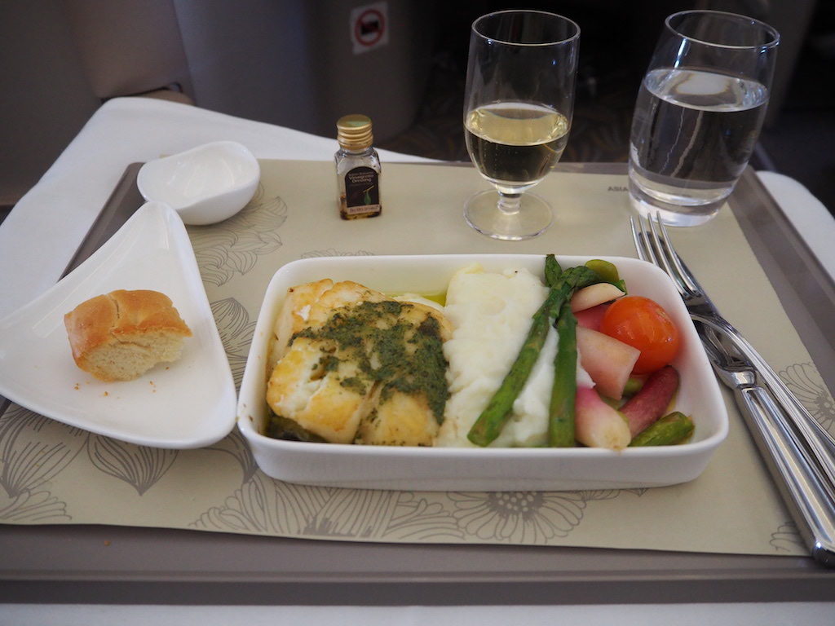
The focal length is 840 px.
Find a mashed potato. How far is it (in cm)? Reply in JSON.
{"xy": [493, 354], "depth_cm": 34.8}
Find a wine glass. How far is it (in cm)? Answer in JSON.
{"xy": [518, 115], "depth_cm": 44.7}
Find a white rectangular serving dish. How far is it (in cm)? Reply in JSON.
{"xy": [481, 458], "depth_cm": 31.4}
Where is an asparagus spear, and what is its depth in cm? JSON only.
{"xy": [530, 348], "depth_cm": 34.6}
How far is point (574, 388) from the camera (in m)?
0.333
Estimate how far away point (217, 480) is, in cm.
34.0
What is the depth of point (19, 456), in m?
0.347
